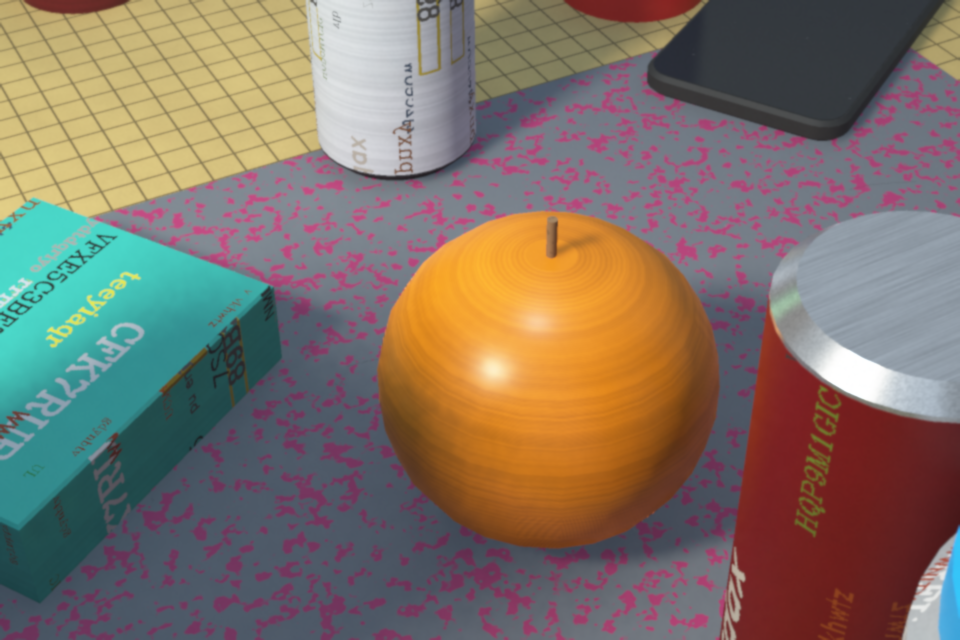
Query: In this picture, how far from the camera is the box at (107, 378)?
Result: around 40.6 cm
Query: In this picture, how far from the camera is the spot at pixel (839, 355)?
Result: around 25.4 cm
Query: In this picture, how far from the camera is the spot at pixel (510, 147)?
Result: around 53.3 cm
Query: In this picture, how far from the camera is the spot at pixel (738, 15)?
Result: around 58.3 cm
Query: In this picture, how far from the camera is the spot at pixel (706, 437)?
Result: around 37.5 cm
